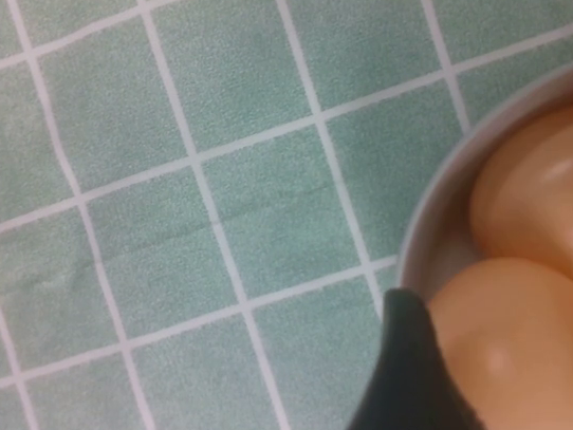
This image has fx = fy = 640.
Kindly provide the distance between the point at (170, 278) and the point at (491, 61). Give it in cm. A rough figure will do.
12 cm
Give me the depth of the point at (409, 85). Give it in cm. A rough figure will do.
19 cm
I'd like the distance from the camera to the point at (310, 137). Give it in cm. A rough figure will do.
20 cm
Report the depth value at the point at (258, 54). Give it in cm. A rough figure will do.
20 cm
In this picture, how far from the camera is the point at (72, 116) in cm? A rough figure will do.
21 cm
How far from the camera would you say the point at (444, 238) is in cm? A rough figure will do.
19 cm
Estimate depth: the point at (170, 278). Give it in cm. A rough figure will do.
21 cm
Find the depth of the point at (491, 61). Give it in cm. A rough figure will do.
19 cm
